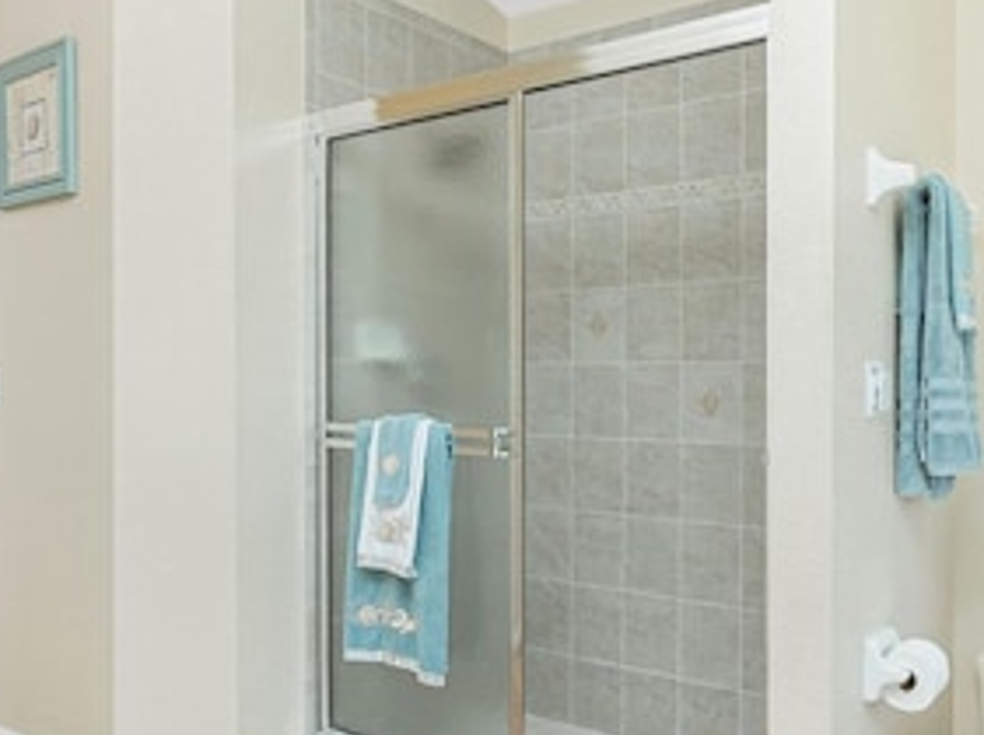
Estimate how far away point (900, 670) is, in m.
2.12
